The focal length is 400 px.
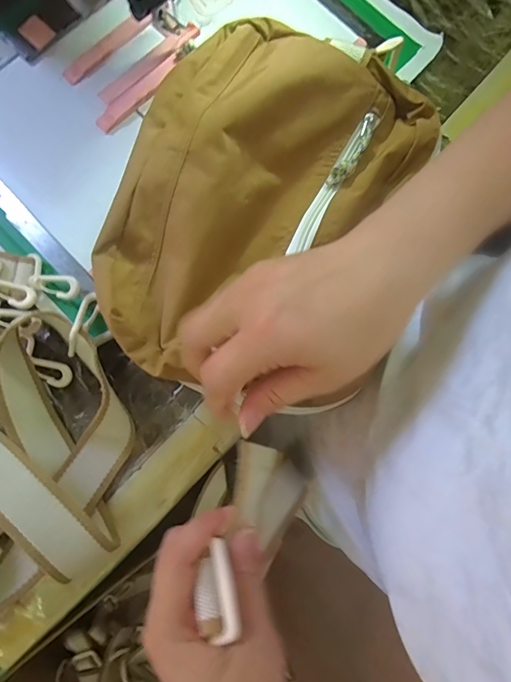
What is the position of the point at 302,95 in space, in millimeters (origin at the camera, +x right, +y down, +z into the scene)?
(34, -178, 294)

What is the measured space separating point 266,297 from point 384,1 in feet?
1.33

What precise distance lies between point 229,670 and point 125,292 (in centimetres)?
22.4

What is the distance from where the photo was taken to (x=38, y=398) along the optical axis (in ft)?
1.02

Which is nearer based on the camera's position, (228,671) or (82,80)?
(228,671)

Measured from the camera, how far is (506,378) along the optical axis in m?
0.18

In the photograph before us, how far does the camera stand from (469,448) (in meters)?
0.18

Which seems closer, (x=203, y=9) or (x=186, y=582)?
(x=186, y=582)

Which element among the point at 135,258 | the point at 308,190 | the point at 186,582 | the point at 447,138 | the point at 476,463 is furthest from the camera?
the point at 447,138

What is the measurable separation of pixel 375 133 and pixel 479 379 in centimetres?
23.1

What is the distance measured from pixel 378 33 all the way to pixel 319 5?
0.06m

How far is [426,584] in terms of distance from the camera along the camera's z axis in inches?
7.19

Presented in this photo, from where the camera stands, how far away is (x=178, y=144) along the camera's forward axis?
27.6 centimetres

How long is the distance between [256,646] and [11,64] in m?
0.50

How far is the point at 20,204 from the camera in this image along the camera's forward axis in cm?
34.9

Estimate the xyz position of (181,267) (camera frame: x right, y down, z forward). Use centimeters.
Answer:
(-5.1, -5.1, 28.0)

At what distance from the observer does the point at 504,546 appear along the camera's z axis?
16.3cm

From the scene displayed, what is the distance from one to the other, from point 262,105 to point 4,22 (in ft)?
0.94

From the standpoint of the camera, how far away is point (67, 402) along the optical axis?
319mm

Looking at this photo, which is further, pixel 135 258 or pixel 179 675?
pixel 135 258

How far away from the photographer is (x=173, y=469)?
0.32 metres

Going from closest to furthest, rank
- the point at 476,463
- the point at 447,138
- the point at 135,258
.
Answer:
the point at 476,463 < the point at 135,258 < the point at 447,138

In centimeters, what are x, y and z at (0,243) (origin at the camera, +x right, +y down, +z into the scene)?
(-21.4, -8.2, 34.1)
